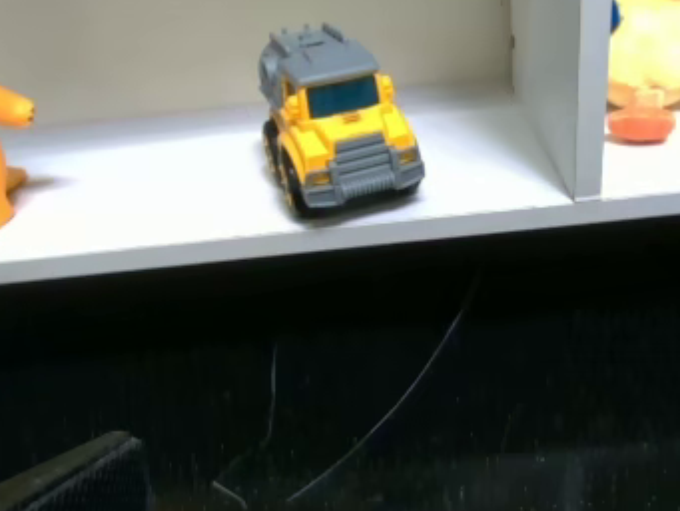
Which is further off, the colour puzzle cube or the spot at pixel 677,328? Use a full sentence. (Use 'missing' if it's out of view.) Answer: missing
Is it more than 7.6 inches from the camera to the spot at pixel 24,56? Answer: Yep.
